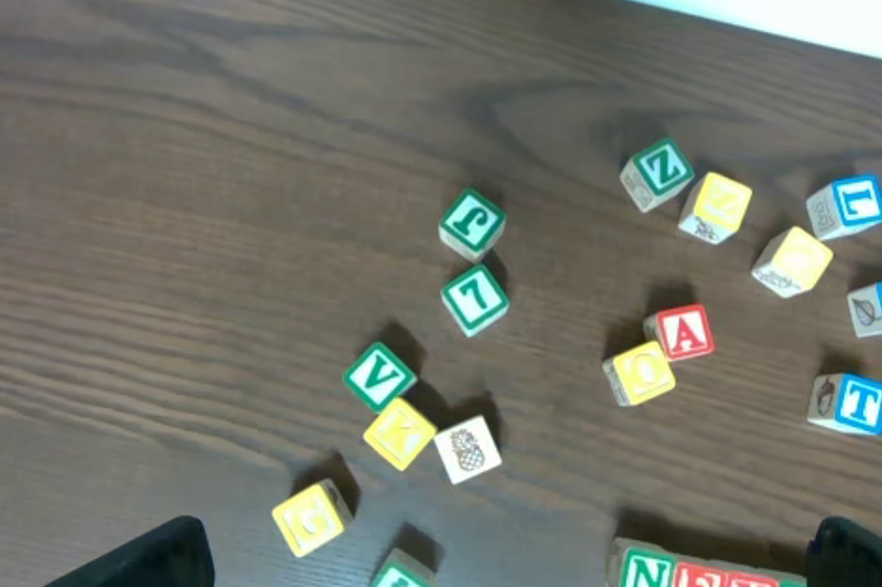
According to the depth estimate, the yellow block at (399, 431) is 34.3 cm from the camera.
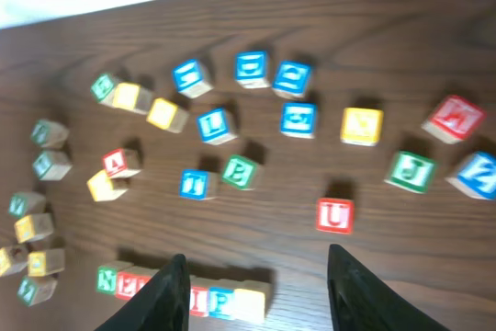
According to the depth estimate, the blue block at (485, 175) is 24.3 cm from the camera.
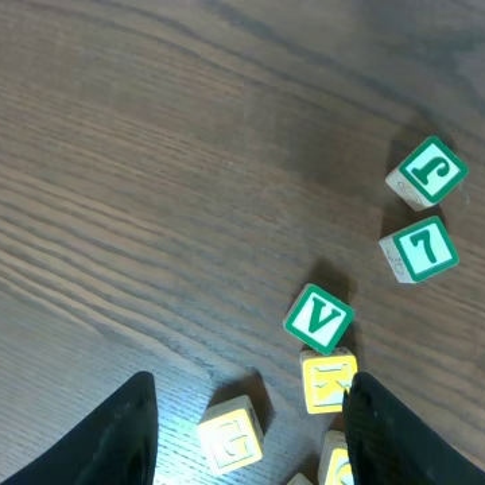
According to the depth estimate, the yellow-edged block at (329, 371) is 24.5 cm from the camera.
